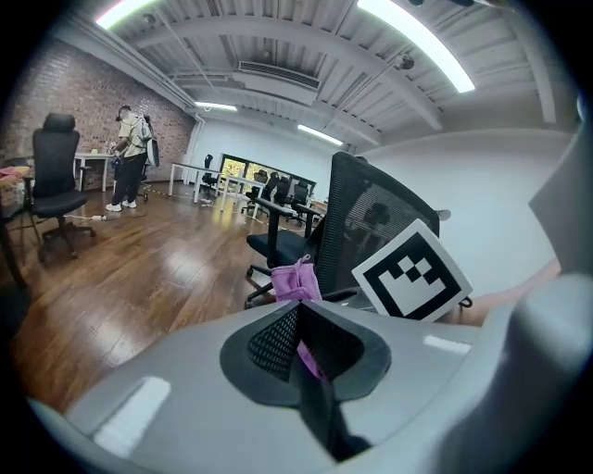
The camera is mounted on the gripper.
whats closer to the camera the spot at pixel (310,216) or the spot at pixel (223,234)
Answer:
The spot at pixel (310,216).
How far away from the viewer does the spot at pixel (329,154) sit? Answer in meters. No need to be exact.
Answer:
4.4 m.
Looking at this photo, would you say the spot at pixel (195,270) is nearer to the camera than the spot at pixel (323,166)?
Answer:
Yep.
